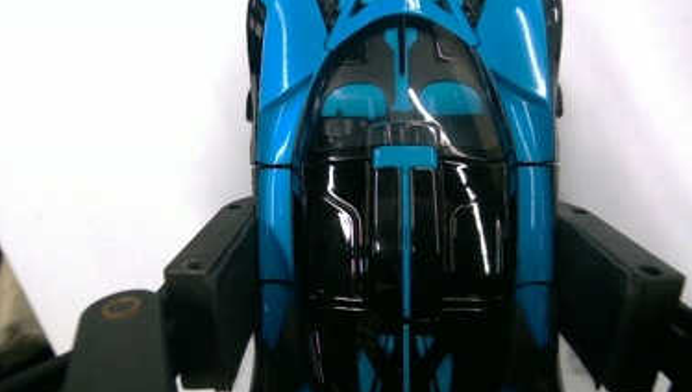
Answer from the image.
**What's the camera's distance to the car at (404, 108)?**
About 7.9 centimeters.

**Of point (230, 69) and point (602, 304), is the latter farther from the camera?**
No.

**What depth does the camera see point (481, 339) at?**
About 7.5 centimeters.

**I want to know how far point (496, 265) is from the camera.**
About 7.6 centimeters.

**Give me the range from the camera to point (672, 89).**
About 11.4 centimeters.

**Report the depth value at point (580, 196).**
About 11.5 centimeters.

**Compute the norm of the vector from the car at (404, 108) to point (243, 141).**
About 6.0 centimeters.

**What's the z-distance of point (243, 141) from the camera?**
About 12.1 centimeters.

